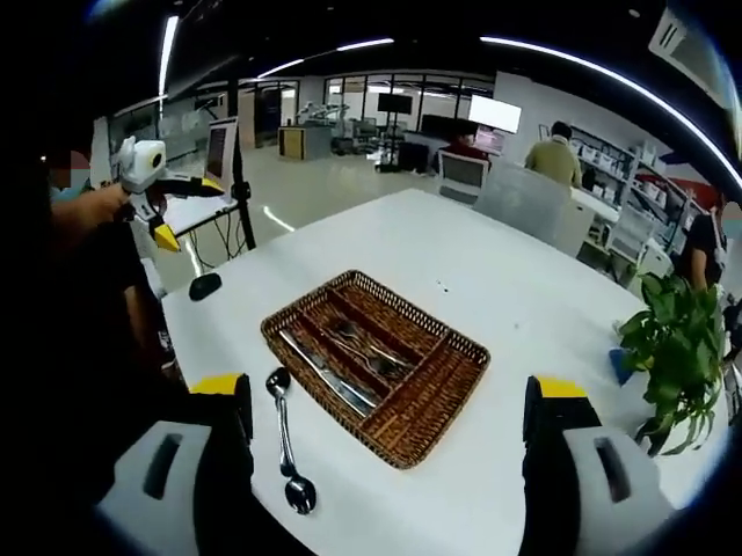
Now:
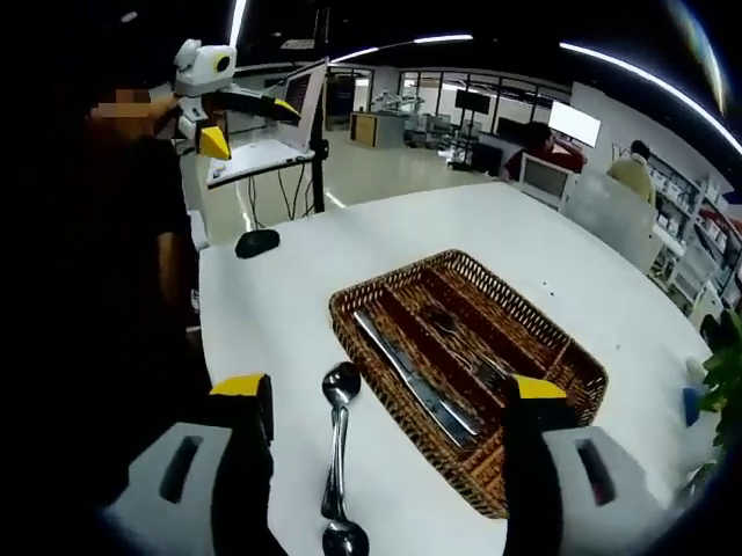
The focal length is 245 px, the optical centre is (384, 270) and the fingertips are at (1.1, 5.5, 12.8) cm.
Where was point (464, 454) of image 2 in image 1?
[367, 421]
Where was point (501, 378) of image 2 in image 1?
[392, 365]
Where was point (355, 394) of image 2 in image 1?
[287, 387]
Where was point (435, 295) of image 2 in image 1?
[340, 309]
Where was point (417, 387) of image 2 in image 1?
[328, 377]
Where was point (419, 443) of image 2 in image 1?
[333, 415]
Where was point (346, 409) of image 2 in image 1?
[284, 398]
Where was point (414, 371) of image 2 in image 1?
[325, 367]
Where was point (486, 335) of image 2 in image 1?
[377, 334]
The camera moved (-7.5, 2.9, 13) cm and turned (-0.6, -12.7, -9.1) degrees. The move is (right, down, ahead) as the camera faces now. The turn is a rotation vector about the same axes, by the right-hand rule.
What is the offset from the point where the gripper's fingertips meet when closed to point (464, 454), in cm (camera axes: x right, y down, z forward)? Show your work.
Match in image 1: (367, 421)
Lens distortion: too large to triangulate
Estimated depth ≈ 19.8 cm
Right of the camera ≈ 8.6 cm
Down from the camera ≈ 19.9 cm
From the fingertips = (right, down, depth) - fingertips = (8.6, 19.9, 19.8) - (1.1, 5.5, 12.8) = (7.5, 14.4, 7.0) cm
Between the fingers? no
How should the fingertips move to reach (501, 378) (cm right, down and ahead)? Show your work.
Match in image 1: (392, 365)
Lens distortion: too large to triangulate
Estimated depth ≈ 27.3 cm
Right of the camera ≈ 15.3 cm
Down from the camera ≈ 14.2 cm
From the fingertips = (right, down, depth) - fingertips = (15.3, 14.2, 27.3) - (1.1, 5.5, 12.8) = (14.2, 8.7, 14.5) cm
Between the fingers? no
